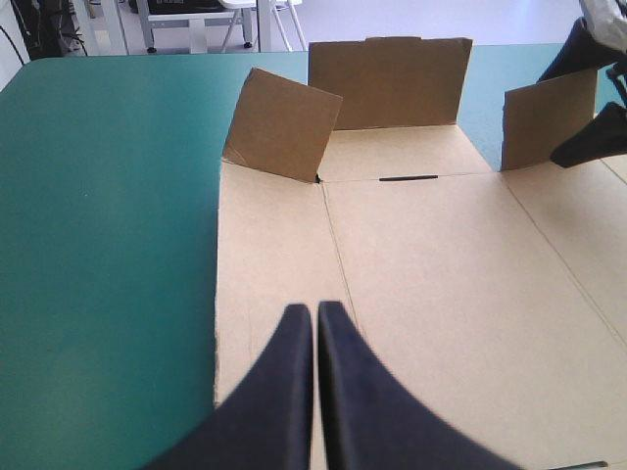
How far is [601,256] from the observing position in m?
0.40

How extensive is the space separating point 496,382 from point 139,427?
22.0cm

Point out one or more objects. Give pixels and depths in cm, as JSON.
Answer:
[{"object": "box", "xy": [441, 293], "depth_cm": 36.8}]

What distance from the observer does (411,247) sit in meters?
0.41

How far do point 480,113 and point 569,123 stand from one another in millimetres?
126

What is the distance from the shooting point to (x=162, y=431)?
0.28m

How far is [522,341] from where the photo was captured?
33.6 centimetres

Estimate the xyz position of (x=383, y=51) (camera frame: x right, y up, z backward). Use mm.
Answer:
(77, 165, -503)

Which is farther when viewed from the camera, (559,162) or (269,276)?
(559,162)

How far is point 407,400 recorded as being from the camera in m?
0.07

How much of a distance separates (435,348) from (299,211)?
17.3 cm

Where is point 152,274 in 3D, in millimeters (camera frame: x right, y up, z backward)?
(-123, -50, -380)

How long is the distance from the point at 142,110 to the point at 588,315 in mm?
507

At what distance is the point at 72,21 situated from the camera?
2228 mm

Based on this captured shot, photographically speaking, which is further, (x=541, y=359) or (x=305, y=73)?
(x=305, y=73)

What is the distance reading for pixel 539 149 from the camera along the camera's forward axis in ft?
1.62

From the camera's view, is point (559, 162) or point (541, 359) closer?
point (541, 359)

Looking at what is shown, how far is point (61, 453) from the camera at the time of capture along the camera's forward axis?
273 millimetres
